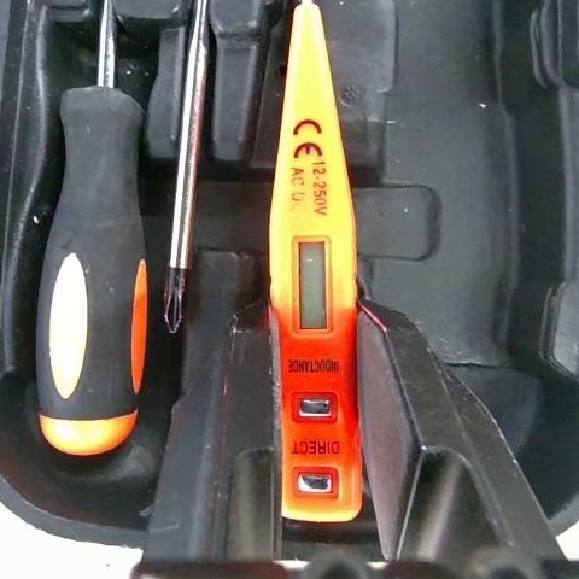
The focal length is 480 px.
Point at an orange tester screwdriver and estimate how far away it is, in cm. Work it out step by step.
Position in the image: (314, 292)
Edge pixels: (271, 262), (356, 260)
Size in the image = √((356 - 271)² + (262 - 260)²) = 85 px
Actual size ≈ 1.7 cm
Distance from the camera = focal length × actual size / size in the image = 480 × 1.7 / 85 = 9.6 cm
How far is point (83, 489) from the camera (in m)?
0.104
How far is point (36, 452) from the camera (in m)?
0.103
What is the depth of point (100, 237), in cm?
9.8
